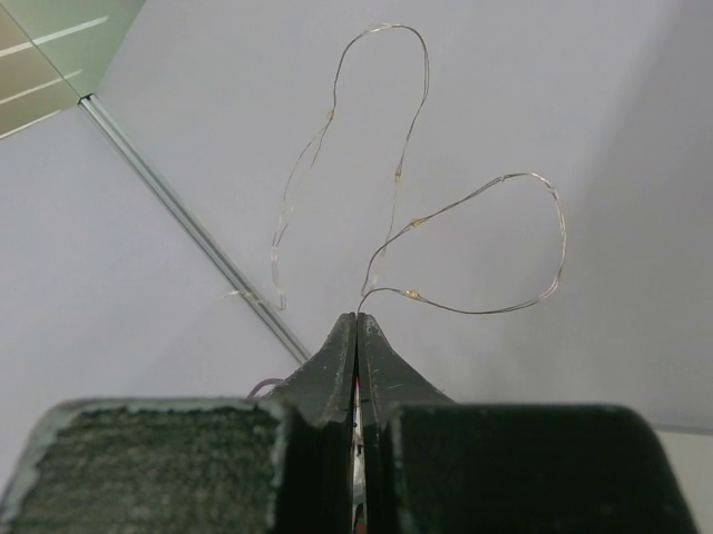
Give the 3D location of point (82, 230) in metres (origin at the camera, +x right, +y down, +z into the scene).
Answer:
(-0.561, -0.079, 0.869)

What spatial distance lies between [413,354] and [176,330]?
1.720 ft

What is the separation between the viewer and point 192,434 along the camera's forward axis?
0.033 metres

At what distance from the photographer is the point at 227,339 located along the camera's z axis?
1.045 m

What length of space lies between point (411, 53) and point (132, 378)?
2.647 ft

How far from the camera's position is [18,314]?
77.8 cm

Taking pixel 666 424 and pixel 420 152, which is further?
pixel 666 424

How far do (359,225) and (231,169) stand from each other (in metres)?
0.288

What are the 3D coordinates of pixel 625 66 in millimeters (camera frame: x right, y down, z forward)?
(262, -202, 427)

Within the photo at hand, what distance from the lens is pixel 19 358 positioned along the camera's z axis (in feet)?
2.522

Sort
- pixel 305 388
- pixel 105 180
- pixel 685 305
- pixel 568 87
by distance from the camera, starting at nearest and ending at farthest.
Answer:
pixel 305 388 → pixel 568 87 → pixel 685 305 → pixel 105 180

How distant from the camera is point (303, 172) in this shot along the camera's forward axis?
29.72 inches

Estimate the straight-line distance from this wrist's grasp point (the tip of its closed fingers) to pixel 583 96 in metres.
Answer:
0.442

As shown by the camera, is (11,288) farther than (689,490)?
Yes

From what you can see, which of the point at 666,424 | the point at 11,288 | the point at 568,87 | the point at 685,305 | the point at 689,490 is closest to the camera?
the point at 568,87

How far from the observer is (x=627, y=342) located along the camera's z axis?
2.022 ft

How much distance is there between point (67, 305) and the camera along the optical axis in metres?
0.832

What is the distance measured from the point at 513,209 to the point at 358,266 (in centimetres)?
33.3

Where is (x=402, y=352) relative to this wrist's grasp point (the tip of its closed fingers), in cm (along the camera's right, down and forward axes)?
(8.9, 15.8, 77.6)

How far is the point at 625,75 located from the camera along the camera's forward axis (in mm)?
431

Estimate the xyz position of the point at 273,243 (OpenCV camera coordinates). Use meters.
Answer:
(-0.185, -0.056, 0.920)

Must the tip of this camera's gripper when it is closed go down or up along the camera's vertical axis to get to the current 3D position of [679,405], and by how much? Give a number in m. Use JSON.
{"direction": "down", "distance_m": 0.185}

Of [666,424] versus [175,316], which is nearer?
[666,424]

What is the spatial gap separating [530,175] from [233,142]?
525 millimetres

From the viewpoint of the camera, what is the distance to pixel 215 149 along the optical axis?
2.731 ft

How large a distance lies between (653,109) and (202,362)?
942mm

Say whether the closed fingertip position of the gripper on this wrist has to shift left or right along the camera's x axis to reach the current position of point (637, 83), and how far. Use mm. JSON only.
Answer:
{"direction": "right", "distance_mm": 277}
